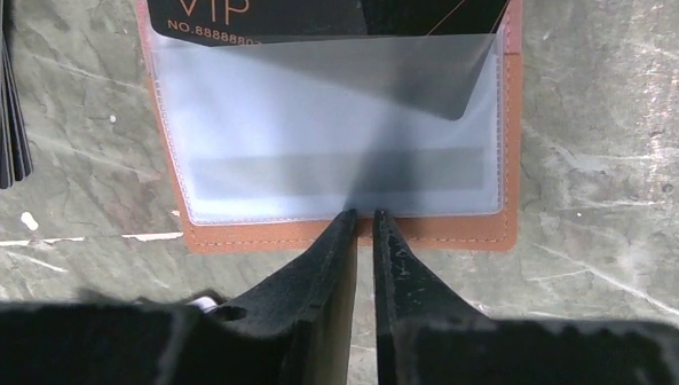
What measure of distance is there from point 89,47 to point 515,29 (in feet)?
0.409

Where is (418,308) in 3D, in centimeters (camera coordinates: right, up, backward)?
(1.3, -1.8, -7.8)

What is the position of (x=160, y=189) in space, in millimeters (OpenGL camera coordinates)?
(-59, 1, -171)

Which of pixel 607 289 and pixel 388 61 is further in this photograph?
pixel 607 289

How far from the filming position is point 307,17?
0.121 meters

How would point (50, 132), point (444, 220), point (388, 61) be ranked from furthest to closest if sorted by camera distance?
point (50, 132) → point (444, 220) → point (388, 61)

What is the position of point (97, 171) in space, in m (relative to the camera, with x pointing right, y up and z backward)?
(-0.081, 0.007, -0.174)

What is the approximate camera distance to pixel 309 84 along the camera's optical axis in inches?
5.14

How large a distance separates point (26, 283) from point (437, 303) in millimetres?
189

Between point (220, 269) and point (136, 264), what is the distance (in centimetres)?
3.3

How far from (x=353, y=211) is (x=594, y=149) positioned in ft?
0.229

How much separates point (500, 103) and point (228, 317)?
0.089 m

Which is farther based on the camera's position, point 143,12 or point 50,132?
point 50,132

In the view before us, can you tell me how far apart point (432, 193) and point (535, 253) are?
39 millimetres

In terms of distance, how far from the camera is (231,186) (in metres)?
0.151

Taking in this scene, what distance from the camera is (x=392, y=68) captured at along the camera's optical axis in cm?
12.4

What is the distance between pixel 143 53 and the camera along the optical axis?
0.150m

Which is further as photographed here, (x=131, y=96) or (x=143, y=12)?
(x=131, y=96)

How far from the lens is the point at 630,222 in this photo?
13.6cm

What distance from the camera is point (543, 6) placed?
0.117 metres

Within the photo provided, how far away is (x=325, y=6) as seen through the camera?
0.387 ft

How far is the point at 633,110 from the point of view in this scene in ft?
0.402

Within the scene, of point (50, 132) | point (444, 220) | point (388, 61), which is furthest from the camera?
point (50, 132)
